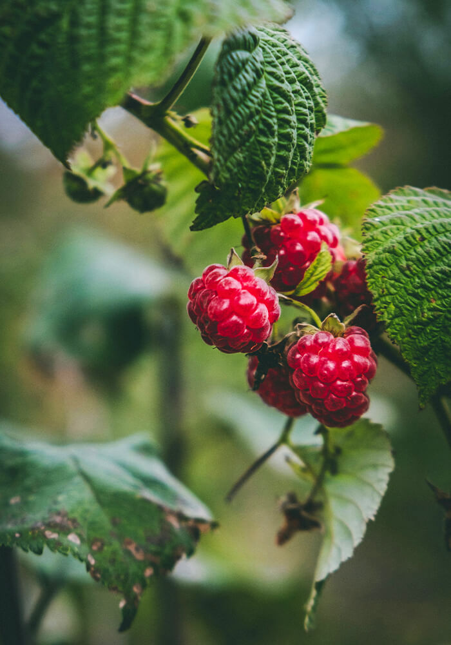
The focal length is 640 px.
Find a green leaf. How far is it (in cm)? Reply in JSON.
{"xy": [346, 491], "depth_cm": 13.2}
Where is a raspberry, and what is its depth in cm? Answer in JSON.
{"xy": [295, 246], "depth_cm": 11.8}
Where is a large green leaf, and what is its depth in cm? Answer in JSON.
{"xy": [259, 123], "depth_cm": 10.5}
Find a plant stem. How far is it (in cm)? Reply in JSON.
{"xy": [261, 460], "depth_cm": 13.8}
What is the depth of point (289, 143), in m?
0.108
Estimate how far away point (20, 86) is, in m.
0.093
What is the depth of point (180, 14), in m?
0.088
